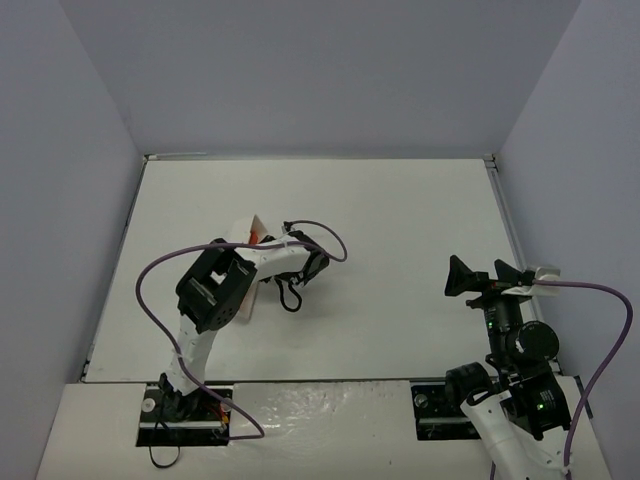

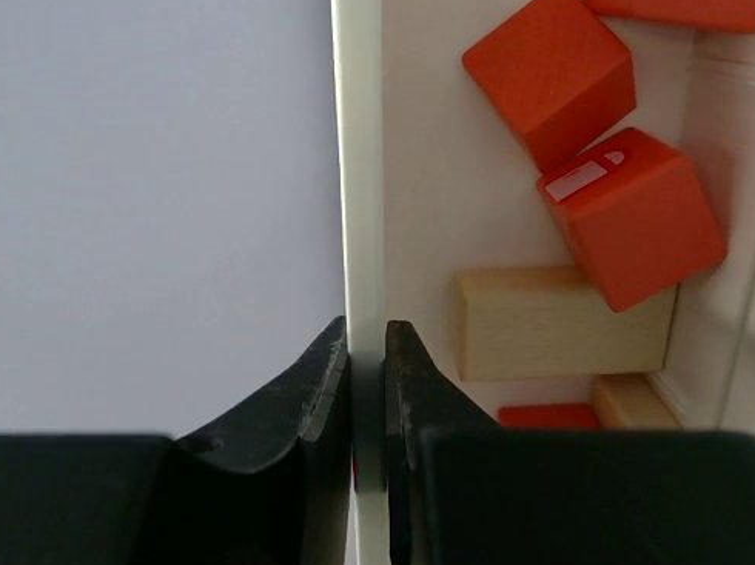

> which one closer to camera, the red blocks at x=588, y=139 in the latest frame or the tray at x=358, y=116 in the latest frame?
the tray
